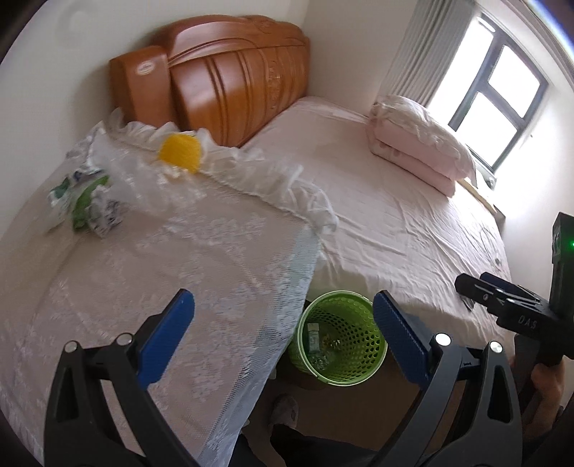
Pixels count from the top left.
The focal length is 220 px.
From where the picture was taken, pixel (x=201, y=201) is about 32 centimeters away.
The distance between the camera and pixel (x=188, y=122) comes out to 54 centimeters.
Comparing pixel (x=321, y=268) with pixel (x=200, y=146), the nearer to the camera is pixel (x=200, y=146).
Of pixel (x=142, y=70) and pixel (x=303, y=389), the one sitting further away is pixel (x=303, y=389).
From where the picture was taken, pixel (x=183, y=164) is about 31 centimeters away.
The estimated distance from pixel (x=321, y=268) to pixel (x=303, y=389) is 65 centimeters.
